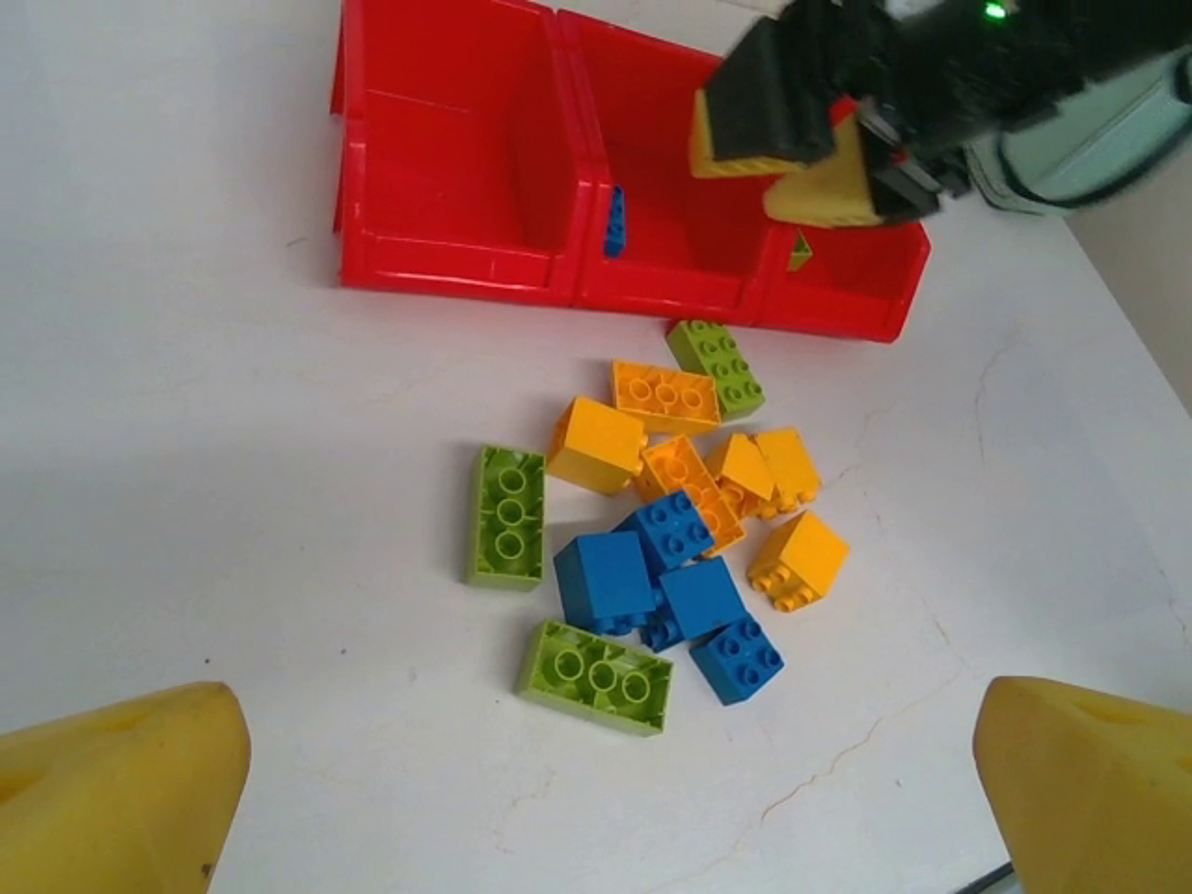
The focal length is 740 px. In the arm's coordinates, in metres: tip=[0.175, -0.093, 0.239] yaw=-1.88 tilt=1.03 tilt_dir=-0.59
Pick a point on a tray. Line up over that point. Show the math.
Tray: pixel (449, 187)
Where the gripper would land: (367, 815)
Error right in the picture ≈ -0.001 m
Error up in the picture ≈ 0.334 m
Picture right, in the arm's axes = (cos(yaw), sin(yaw)) = (cos(-1.88), sin(-1.88)) = (-0.304, -0.953)
Picture up, in the arm's axes = (-sin(yaw), cos(yaw)) = (0.953, -0.304)
Move = error right × picture right + error up × picture up = -0.001 × (-0.304, -0.953) + 0.334 × (0.953, -0.304) = (0.319, -0.101) m
Target = tip + move = (0.175, -0.093) + (0.319, -0.101) = (0.494, -0.194) m
Length of the move = √(0.319² + (-0.101)²) = 0.335 m
Lined up to begin with (within 0.02 m)? 0.335 ≥ 0.02, so no
